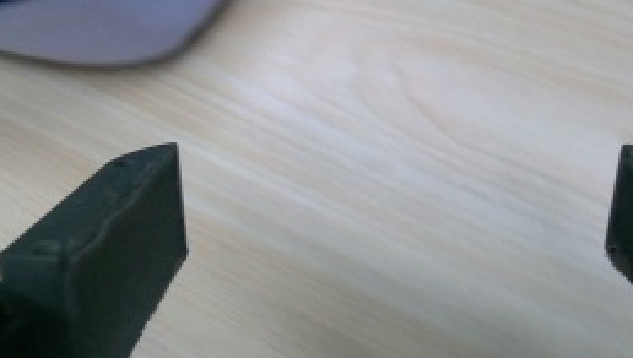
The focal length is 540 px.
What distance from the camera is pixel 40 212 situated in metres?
0.156

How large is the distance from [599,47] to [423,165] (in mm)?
68

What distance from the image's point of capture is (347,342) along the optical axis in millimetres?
131

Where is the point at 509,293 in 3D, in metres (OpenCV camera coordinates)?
(0.047, 0.028, 0.130)

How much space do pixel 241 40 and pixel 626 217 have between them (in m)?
0.127

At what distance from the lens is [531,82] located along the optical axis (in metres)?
0.153

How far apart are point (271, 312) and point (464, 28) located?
104mm

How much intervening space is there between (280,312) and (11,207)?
0.280 ft

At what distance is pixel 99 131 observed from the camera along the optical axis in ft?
0.544

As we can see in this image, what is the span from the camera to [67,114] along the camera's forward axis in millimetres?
170

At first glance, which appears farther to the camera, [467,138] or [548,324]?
[467,138]

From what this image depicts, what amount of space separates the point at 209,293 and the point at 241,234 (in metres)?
0.017

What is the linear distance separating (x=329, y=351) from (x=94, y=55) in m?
0.109

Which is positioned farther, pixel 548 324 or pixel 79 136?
pixel 79 136

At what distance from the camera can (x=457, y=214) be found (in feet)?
0.458

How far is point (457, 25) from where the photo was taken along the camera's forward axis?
0.166 meters

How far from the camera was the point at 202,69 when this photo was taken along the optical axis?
171 millimetres

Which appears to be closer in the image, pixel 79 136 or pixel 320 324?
pixel 320 324

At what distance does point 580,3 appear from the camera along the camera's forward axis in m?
0.163

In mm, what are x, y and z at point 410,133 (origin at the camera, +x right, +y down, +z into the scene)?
(27, -13, 152)

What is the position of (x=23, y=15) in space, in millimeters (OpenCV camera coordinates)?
(-76, -43, 140)
